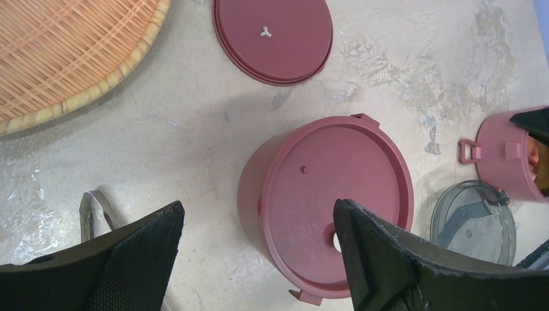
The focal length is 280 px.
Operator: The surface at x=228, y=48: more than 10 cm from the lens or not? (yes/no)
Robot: Yes.
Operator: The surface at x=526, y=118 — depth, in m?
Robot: 0.377 m.
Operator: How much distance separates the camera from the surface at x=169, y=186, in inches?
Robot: 10.5 in.
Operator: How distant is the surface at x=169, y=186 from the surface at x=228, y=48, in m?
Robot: 0.152 m.
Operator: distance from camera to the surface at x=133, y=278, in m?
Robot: 0.089 m.
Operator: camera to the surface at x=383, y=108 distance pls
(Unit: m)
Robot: 0.373 m.
